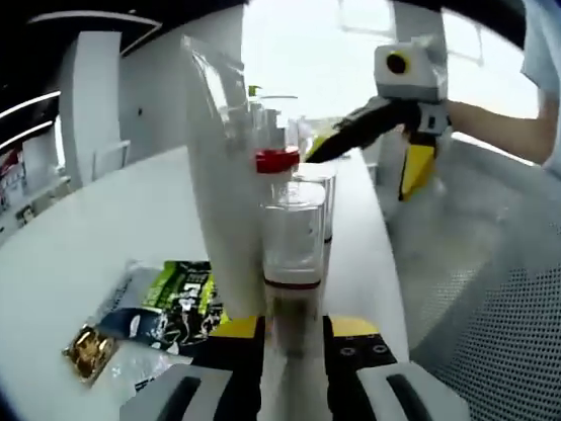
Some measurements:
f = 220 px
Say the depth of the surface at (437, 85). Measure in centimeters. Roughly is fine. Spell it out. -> Fourteen centimetres
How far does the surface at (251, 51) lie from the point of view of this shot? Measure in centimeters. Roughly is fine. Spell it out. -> One hundred ninety-three centimetres
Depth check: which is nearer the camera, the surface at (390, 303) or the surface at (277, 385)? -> The surface at (277, 385)
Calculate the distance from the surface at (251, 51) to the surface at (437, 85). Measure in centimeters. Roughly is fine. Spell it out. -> Two hundred fifty-one centimetres
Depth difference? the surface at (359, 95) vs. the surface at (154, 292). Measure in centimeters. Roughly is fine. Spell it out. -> One hundred seventy-four centimetres
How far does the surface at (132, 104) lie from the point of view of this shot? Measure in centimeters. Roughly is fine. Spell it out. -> Two hundred twenty-nine centimetres
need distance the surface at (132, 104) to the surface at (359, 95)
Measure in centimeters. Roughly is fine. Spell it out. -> Three hundred three centimetres
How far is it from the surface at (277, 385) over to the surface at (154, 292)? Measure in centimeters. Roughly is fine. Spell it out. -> Sixteen centimetres
